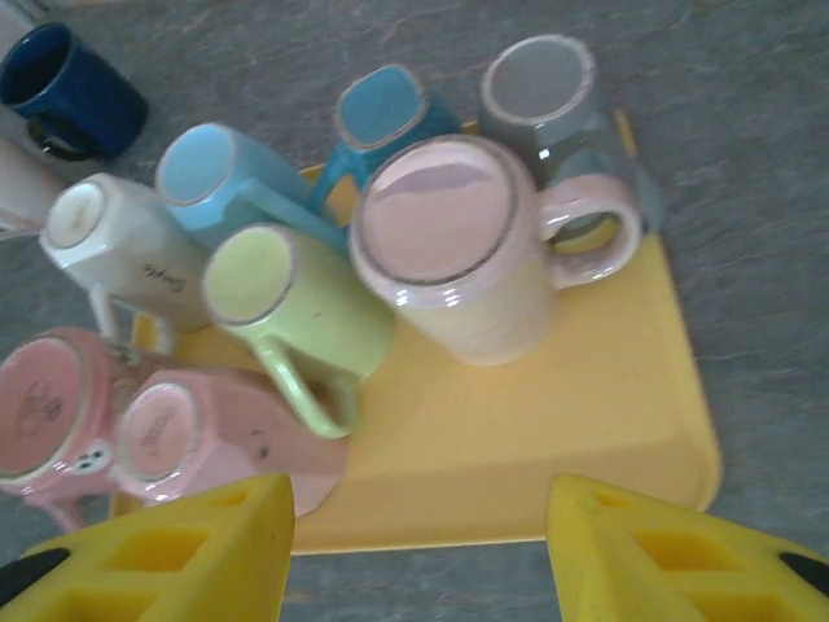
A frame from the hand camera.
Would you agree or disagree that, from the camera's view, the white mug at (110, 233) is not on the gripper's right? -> agree
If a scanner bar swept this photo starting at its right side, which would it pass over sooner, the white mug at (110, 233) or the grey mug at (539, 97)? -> the grey mug
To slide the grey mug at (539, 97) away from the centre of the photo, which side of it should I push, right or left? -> left
